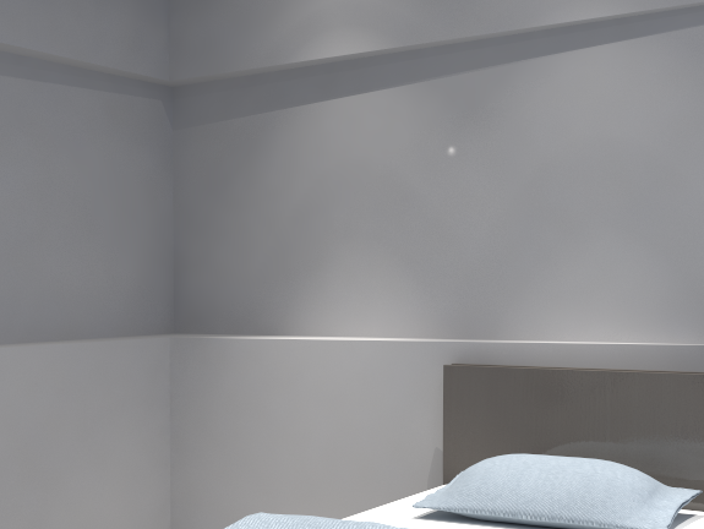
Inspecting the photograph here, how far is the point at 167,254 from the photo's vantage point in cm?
475

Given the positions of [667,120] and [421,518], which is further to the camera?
[667,120]

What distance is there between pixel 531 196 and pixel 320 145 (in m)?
0.94

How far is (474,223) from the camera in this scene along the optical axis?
4.00 meters

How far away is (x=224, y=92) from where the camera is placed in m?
4.64

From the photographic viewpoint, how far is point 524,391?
3.65 m

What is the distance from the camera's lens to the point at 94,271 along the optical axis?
4388 millimetres

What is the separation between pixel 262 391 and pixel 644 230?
61.4 inches

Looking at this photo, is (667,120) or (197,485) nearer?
(667,120)

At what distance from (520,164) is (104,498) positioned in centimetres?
200

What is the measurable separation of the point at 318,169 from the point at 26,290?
48.9 inches

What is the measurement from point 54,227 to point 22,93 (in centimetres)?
53

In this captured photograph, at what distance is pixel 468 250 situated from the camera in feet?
13.2

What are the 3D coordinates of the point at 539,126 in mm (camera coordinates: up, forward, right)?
(489, 3866, 662)

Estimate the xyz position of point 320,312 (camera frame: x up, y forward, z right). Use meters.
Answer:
(-0.19, 4.36, -0.13)

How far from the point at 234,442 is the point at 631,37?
212 cm

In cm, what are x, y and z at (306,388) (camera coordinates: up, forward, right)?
(-47, 415, -17)

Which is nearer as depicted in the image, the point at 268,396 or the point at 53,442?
the point at 53,442

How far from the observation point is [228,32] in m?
4.50

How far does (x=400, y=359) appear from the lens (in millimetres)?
3977

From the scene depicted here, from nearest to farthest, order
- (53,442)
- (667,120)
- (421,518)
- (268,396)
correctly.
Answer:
(421,518)
(667,120)
(53,442)
(268,396)

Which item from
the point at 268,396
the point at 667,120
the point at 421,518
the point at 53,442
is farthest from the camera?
the point at 268,396

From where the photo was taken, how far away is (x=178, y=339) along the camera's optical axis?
441 centimetres
